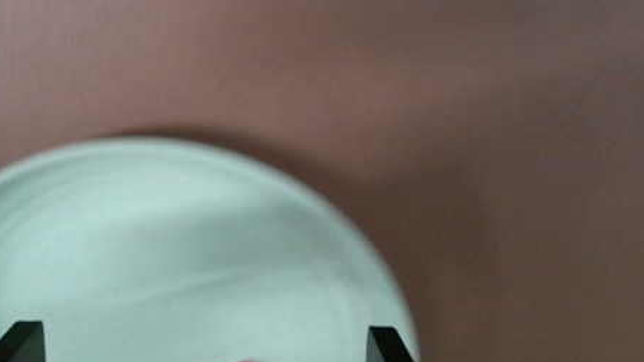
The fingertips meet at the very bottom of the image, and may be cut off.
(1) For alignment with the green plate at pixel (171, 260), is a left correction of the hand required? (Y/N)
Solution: Y
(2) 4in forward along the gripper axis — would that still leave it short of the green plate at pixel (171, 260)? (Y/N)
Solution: N
